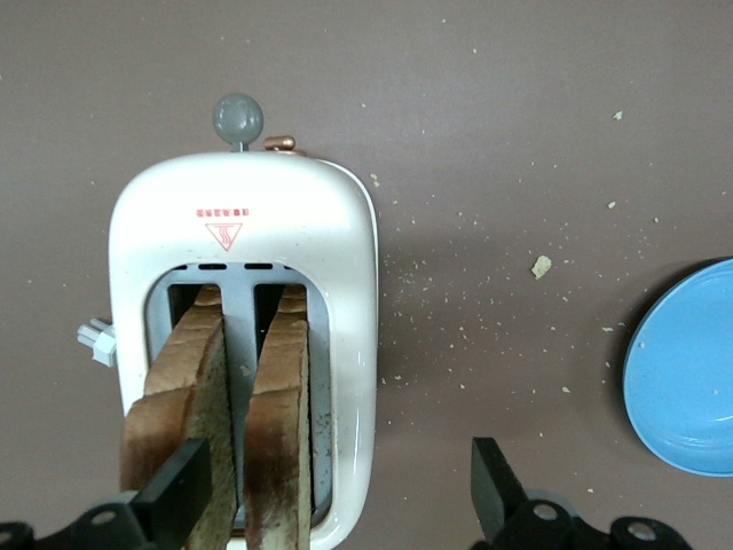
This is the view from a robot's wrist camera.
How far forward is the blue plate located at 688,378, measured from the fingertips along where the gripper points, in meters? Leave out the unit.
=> 0.221
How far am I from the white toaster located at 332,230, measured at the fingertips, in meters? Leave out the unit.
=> 0.094
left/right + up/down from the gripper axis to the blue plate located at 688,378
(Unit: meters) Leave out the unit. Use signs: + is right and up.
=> (0.291, -0.044)
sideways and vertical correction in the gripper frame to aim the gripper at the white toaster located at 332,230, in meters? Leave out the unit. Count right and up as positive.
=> (-0.007, 0.081)
